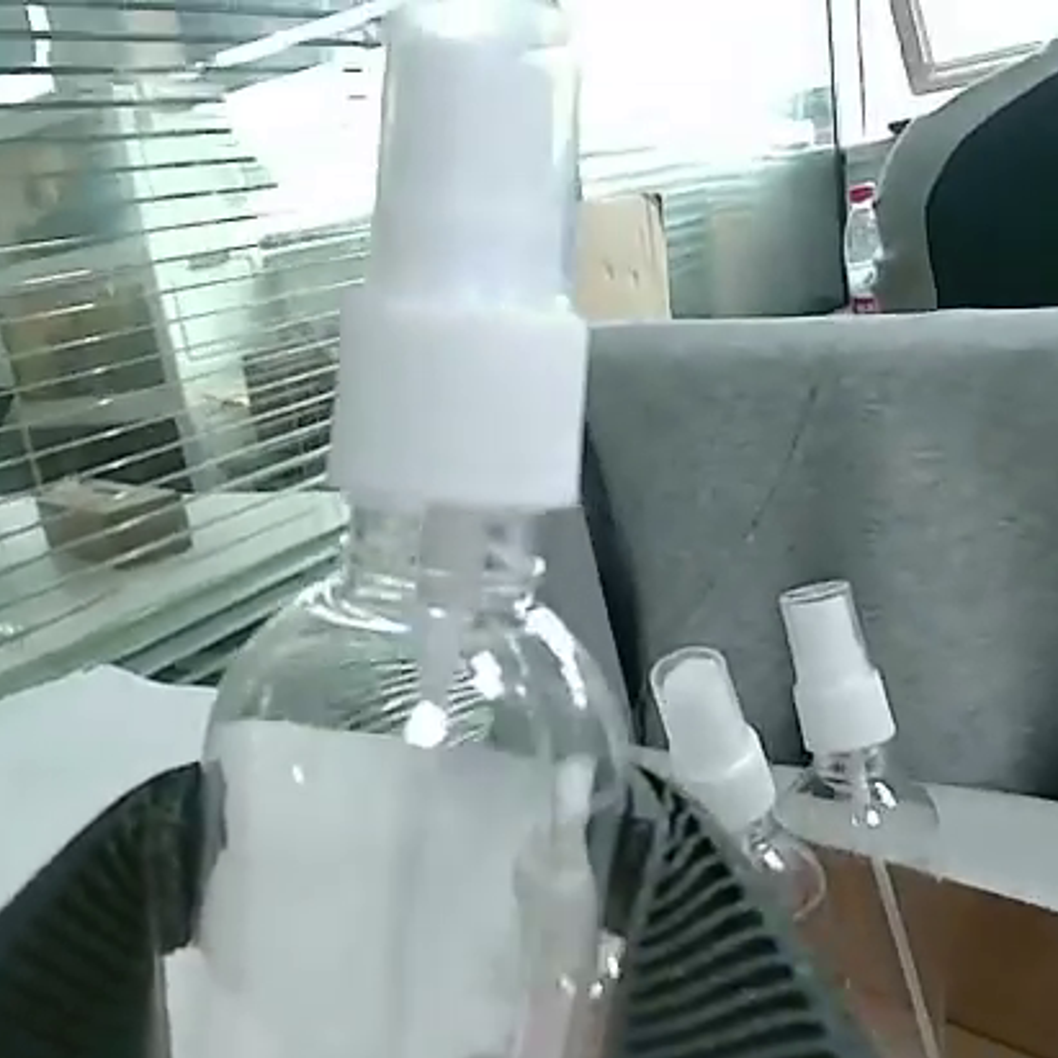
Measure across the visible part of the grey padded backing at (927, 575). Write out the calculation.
Physical size ≈ 18.0 cm
Edges: (915, 316), (937, 779)
Size in pixels = √((937 − 915)² + (779 − 316)²) = 464 px
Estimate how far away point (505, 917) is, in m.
0.12
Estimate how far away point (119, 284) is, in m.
0.83
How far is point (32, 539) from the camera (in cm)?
79.8
